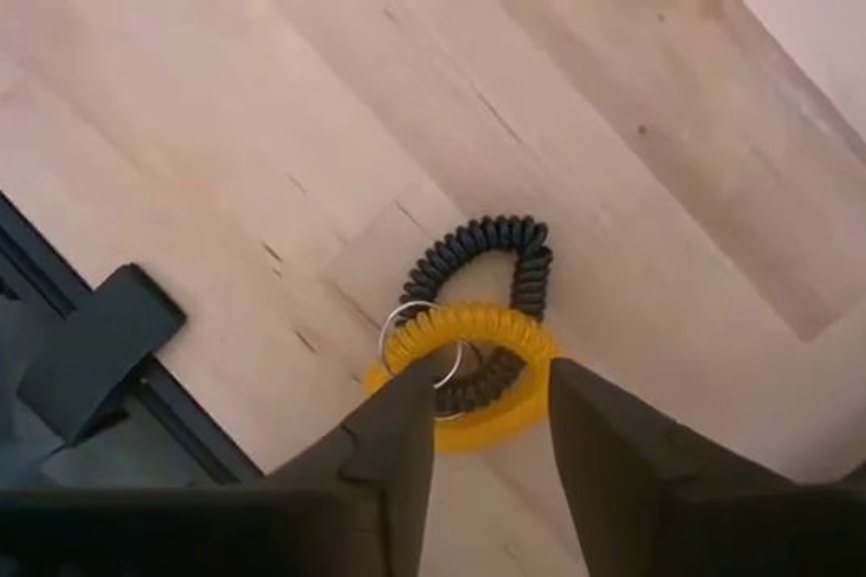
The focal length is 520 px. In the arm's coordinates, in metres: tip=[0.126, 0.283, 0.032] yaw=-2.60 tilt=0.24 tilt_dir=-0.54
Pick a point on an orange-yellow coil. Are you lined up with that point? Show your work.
Orange-yellow coil: at (480, 322)
Spot straight below the gripper: (498, 347)
Error right in the picture ≈ -0.004 m
Error up in the picture ≈ 0.006 m
Picture right, in the arm's axes = (cos(yaw), sin(yaw)) = (cos(-2.60), sin(-2.60)) = (-0.857, -0.516)
Picture up, in the arm's axes = (-sin(yaw), cos(yaw)) = (0.516, -0.857)
Move = error right × picture right + error up × picture up = -0.004 × (-0.857, -0.516) + 0.006 × (0.516, -0.857) = (0.007, -0.003) m
New position = tip + move = (0.126, 0.283) + (0.007, -0.003) = (0.133, 0.280) m
Distance to move = √(0.007² + (-0.003)²) = 0.008 m
Lined up (within 0.02 m)? 0.008 < 0.02, so yes
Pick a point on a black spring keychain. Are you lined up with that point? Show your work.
Black spring keychain: at (505, 233)
Spot straight below the gripper: (498, 347)
Error right in the picture ≈ 0.001 m
Error up in the picture ≈ 0.029 m
Picture right, in the arm's axes = (cos(yaw), sin(yaw)) = (cos(-2.60), sin(-2.60)) = (-0.857, -0.516)
Picture up, in the arm's axes = (-sin(yaw), cos(yaw)) = (0.516, -0.857)
Move = error right × picture right + error up × picture up = 0.001 × (-0.857, -0.516) + 0.029 × (0.516, -0.857) = (0.014, -0.025) m
New position = tip + move = (0.126, 0.283) + (0.014, -0.025) = (0.140, 0.258) m
Distance to move = √(0.014² + (-0.025)²) = 0.029 m
Lined up (within 0.02 m)? 0.029 ≥ 0.02, so no
